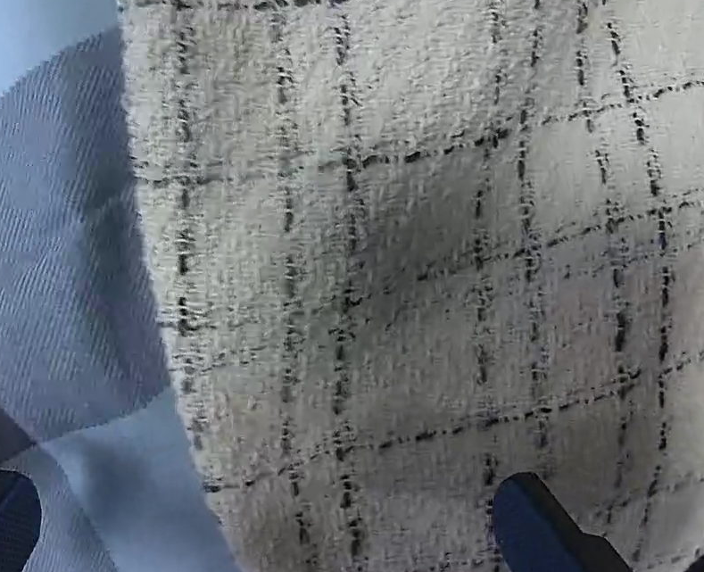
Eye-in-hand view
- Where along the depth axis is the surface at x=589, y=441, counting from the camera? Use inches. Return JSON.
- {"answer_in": 4.6}
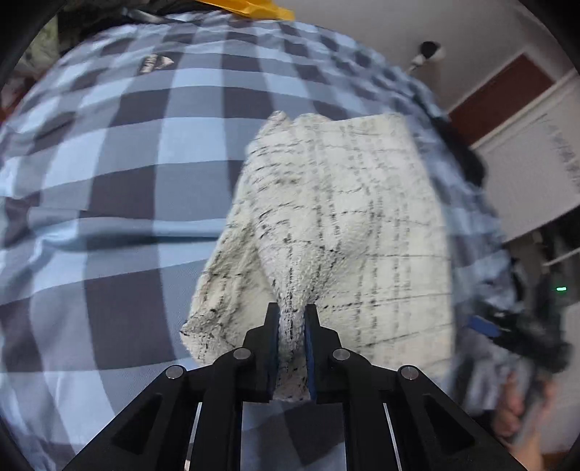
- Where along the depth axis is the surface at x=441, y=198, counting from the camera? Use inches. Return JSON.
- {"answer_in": 16.7}
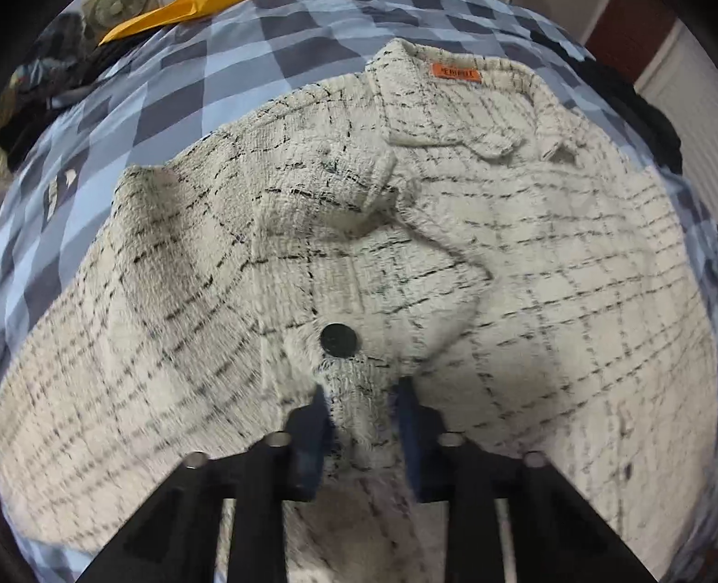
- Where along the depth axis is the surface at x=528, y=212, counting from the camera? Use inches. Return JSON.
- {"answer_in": 6.1}
